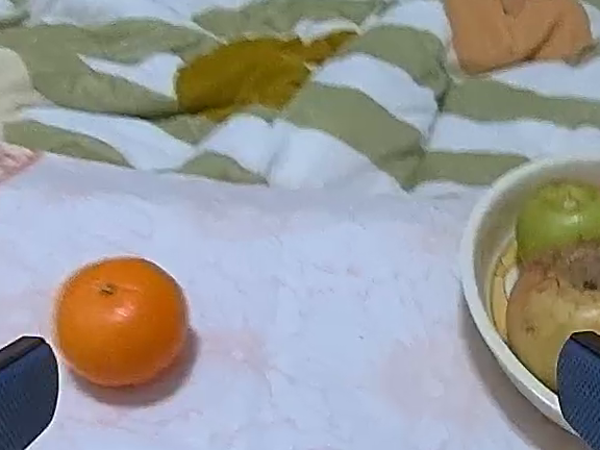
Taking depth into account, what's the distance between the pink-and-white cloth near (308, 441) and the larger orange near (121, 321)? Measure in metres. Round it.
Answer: 0.09
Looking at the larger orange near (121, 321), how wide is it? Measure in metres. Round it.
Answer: 0.06
